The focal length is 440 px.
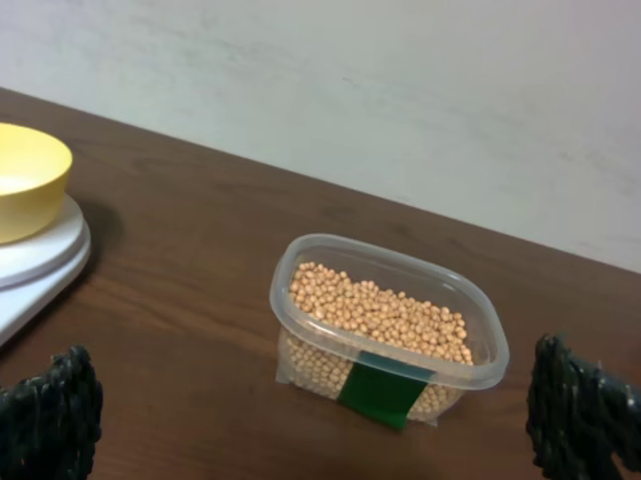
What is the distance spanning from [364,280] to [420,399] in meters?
0.099

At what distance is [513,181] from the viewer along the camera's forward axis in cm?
60.9

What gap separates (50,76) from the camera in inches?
22.45

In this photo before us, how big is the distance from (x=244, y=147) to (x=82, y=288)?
0.335 metres

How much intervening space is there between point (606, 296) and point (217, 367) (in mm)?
503

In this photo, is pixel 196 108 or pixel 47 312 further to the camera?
pixel 196 108

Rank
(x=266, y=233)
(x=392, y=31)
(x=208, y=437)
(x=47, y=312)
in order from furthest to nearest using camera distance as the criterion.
(x=392, y=31), (x=266, y=233), (x=47, y=312), (x=208, y=437)

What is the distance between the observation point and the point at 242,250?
1.374ft

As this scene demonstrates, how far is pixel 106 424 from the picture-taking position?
0.798 ft

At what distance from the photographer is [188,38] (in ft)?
1.764

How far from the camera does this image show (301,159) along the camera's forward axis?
0.611 m

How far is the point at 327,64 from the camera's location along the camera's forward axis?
1.788 ft

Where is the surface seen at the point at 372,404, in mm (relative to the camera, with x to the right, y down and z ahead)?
(34, 109, 289)

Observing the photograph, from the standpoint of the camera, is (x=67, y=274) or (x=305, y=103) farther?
(x=305, y=103)

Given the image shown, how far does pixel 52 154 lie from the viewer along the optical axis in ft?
1.058

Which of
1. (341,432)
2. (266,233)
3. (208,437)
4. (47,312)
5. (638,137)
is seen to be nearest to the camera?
(208,437)

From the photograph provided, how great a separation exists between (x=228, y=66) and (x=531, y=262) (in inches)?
18.71

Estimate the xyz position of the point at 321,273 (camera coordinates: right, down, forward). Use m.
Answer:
(0.001, 0.024, 0.320)

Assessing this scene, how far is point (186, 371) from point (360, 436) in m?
0.121

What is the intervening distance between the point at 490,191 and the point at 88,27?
0.577 meters

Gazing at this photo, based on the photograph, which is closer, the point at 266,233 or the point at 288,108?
the point at 266,233

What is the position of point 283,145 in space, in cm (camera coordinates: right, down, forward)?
(-5.2, -13.2, 60.1)

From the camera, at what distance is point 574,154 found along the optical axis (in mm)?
586
